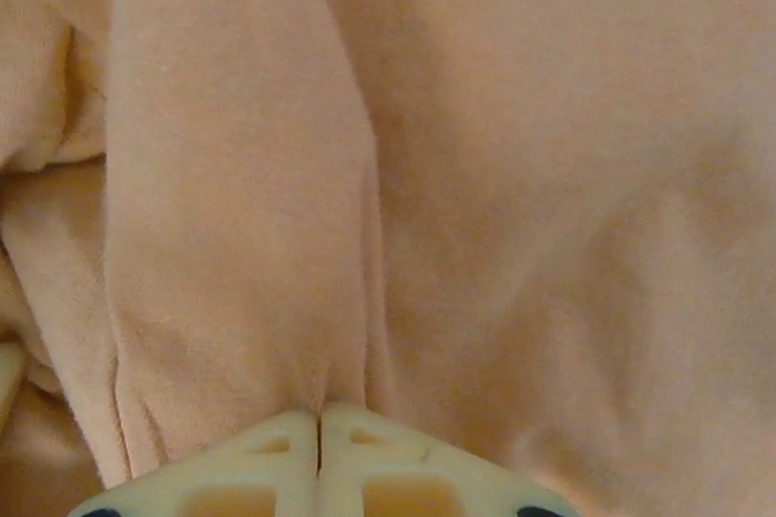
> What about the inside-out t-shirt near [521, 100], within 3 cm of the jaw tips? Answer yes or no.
No
